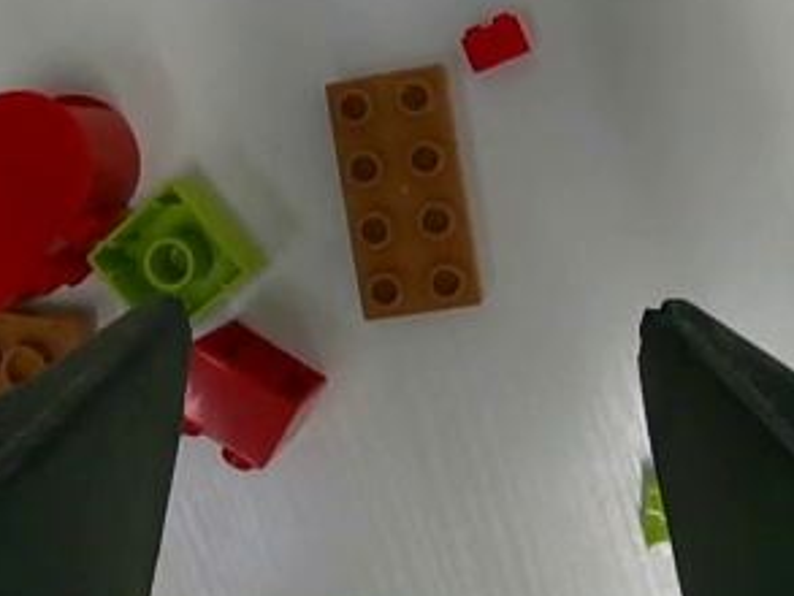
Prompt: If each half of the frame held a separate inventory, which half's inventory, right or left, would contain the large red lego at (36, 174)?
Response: Left.

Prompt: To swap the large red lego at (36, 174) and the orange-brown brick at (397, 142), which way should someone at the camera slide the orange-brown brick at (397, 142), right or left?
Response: Left.

